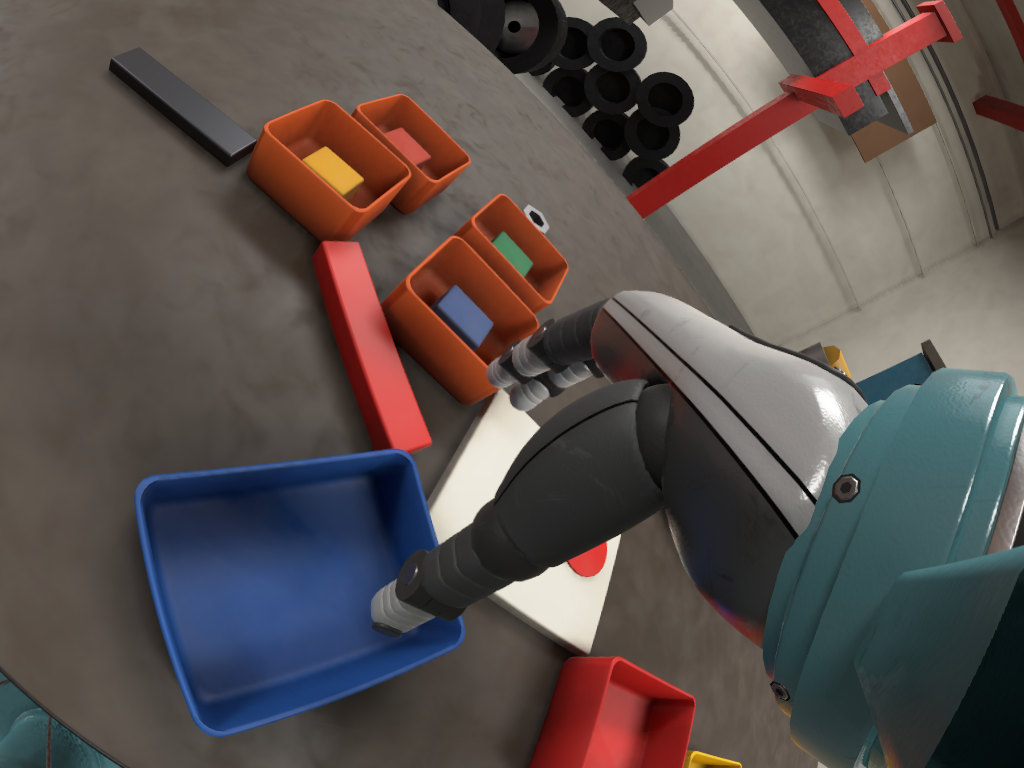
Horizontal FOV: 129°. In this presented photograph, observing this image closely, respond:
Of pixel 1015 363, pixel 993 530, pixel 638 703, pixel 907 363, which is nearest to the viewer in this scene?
pixel 993 530

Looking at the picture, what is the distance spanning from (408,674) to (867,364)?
5919 millimetres

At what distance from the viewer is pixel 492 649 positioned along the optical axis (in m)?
0.25

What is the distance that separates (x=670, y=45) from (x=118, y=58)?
5.50 m

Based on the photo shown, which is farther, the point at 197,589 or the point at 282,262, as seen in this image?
the point at 282,262

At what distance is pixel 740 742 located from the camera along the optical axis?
0.39 metres

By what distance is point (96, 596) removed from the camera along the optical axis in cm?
11.9

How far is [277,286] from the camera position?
0.24m

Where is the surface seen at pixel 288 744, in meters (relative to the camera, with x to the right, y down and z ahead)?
(-0.104, 0.168, 0.146)

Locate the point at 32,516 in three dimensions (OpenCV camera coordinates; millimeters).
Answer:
(-203, 56, 109)

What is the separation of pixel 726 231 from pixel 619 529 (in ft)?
19.71

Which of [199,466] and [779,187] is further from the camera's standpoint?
[779,187]

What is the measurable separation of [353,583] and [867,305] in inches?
268.62

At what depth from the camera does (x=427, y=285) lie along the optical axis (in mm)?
328

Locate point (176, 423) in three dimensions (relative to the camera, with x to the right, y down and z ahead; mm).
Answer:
(-160, 19, 176)

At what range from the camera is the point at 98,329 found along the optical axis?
15.7 cm

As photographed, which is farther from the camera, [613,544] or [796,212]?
[796,212]

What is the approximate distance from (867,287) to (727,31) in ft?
12.23

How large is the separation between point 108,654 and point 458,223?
1.303 feet

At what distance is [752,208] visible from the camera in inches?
187.90

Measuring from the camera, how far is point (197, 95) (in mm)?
223

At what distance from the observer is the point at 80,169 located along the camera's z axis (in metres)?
0.16

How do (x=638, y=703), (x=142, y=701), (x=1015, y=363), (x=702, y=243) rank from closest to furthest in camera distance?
(x=142, y=701) < (x=638, y=703) < (x=1015, y=363) < (x=702, y=243)
